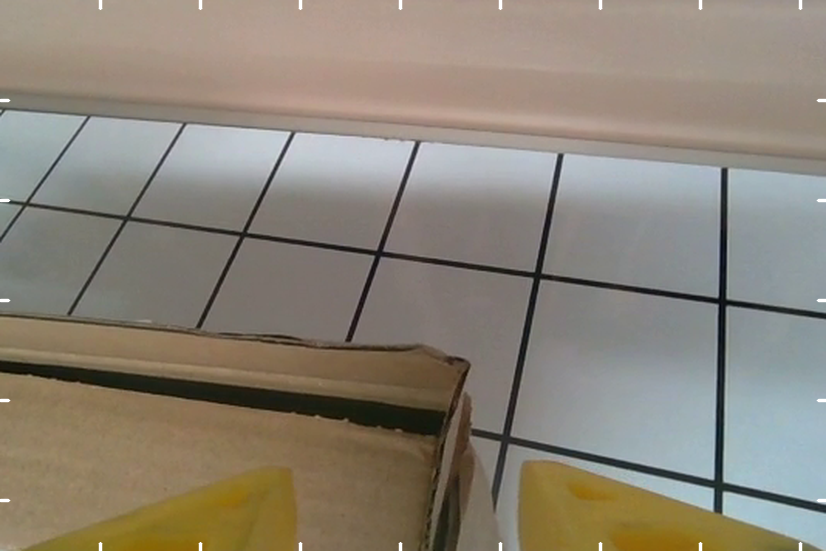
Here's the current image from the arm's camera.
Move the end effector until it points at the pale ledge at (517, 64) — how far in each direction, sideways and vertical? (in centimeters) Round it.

Just 8 centimetres to the right and 2 centimetres up.

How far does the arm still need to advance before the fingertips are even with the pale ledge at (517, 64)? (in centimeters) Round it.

Around 35 centimetres forward.

